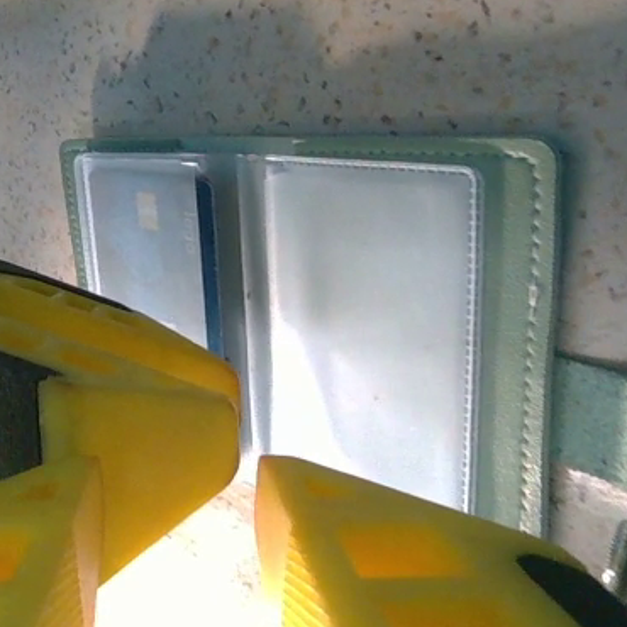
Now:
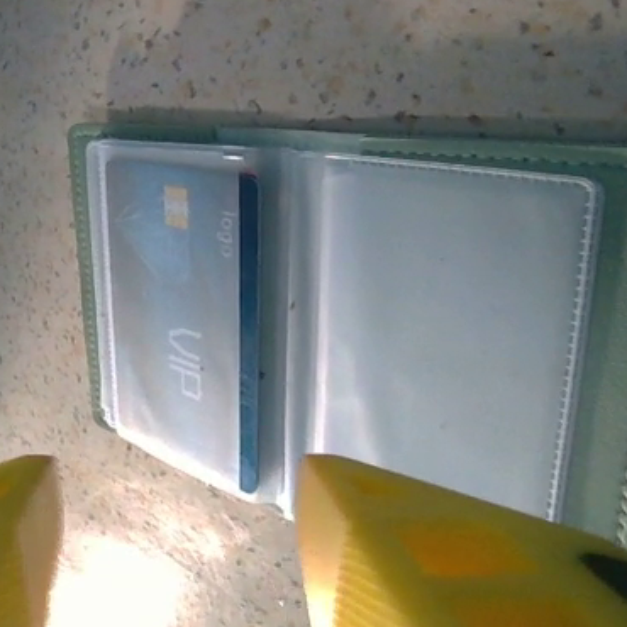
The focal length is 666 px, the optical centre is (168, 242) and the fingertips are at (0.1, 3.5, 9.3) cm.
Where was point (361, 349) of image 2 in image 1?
[306, 332]
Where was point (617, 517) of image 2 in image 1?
[521, 473]
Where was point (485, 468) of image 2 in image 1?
[412, 434]
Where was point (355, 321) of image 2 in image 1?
[299, 306]
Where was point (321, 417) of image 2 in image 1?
[278, 396]
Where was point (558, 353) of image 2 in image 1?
[460, 325]
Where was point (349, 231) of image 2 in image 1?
[289, 225]
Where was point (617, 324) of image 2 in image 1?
[504, 296]
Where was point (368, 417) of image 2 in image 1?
[316, 394]
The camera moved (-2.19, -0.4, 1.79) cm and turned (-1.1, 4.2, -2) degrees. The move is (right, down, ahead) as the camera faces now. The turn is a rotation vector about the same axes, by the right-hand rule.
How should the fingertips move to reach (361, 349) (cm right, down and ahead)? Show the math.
Same point in image 1: (306, 332)
Lens distortion: small
With the camera's turn undone = (306, 332) rotated by (1.1, -4.2, 2) degrees = (253, 322)
Shift in x = 253 - 361 = -108 px
Pixels from centre = 253 - 168 = 85 px
Depth = (focal length × move right - pixels from centre × move ahead) / shift = (666 × (-2.19) - 85 × 1.79) / (-108) = (-1458.54 - 152.15) / (-108) = -1610.69 / (-108) = 14.9 cm
Right of the camera = (x - centre x) × depth / focal length = (361 - 168) × 14.9 / 666 = 4.3 cm
Down from the camera = (y - centre y) × depth / focal length = (349 - 242) × 14.9 / 666 = 2.4 cm
Offset = (right, down, depth) - fingertips = (4.3, 2.4, 14.9) - (0.1, 3.5, 9.3) = (4.2, -1.1, 5.6) cm
Between the fingers? no
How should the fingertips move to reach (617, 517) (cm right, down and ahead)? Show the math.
Same point in image 1: (521, 473)
Lens distortion: small
With the camera's turn undone = (521, 473) rotated by (1.1, -4.2, 2) degrees = (451, 462)
Shift in x = 451 - 617 = -166 px
Pixels from centre = 451 - 168 = 283 px
Depth = (focal length × move right - pixels from centre × move ahead) / shift = (666 × (-2.19) - 283 × 1.79) / (-166) = (-1458.54 - 506.57) / (-166) = -1965.11 / (-166) = 11.8 cm
Right of the camera = (x - centre x) × depth / focal length = (617 - 168) × 11.8 / 666 = 8.0 cm
Down from the camera = (y - centre y) × depth / focal length = (517 - 242) × 11.8 / 666 = 4.9 cm
Offset = (right, down, depth) - fingertips = (8.0, 4.9, 11.8) - (0.1, 3.5, 9.3) = (7.9, 1.4, 2.5) cm
Between the fingers? no
